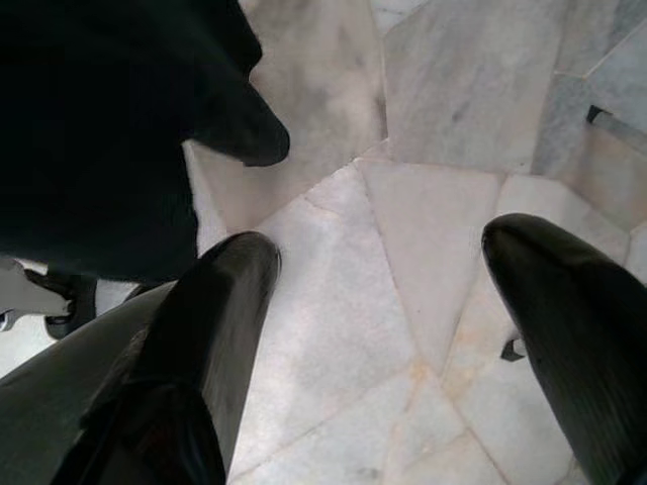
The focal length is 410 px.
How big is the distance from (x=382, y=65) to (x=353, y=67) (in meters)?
0.046

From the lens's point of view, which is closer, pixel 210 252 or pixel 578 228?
pixel 210 252

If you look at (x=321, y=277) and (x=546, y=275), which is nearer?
(x=546, y=275)

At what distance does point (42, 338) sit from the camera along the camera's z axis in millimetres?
622

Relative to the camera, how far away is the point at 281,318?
0.651m

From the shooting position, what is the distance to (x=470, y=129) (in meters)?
0.653

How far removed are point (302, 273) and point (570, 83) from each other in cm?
52.7

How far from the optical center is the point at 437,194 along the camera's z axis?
0.654 metres

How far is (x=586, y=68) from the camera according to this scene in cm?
66.1

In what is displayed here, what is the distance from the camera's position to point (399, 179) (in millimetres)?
649

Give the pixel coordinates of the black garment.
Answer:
(112, 130)

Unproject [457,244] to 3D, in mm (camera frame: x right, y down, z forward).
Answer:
(213, 10, 660)

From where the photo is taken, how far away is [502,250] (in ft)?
0.311

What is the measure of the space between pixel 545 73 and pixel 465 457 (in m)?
0.642

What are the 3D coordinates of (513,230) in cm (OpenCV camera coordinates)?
(4.2, -0.2, 9.2)

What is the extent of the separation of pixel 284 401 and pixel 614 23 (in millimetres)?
806

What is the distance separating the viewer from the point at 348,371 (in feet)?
2.175

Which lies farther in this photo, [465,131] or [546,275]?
[465,131]
